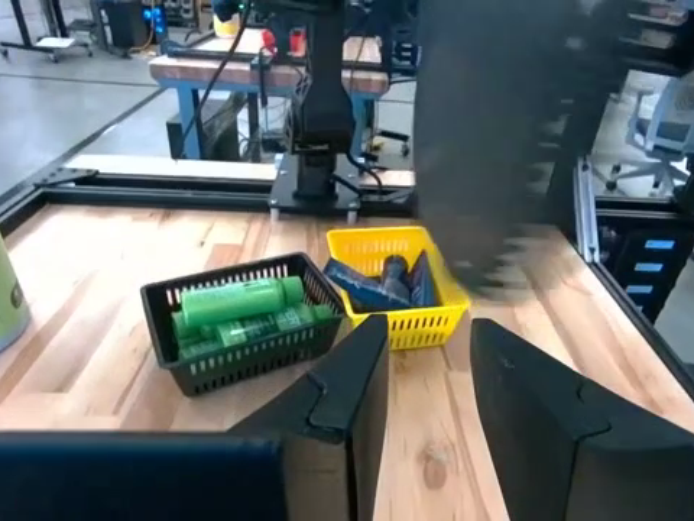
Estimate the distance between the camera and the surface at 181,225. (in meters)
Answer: 0.641 meters.
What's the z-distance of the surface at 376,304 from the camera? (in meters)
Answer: 0.426 meters.
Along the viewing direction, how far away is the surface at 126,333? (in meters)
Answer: 0.457 meters.
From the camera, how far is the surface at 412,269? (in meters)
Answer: 0.526 meters.
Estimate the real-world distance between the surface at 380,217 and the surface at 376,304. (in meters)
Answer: 0.272 meters.
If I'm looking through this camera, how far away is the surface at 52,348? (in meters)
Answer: 0.440 meters.
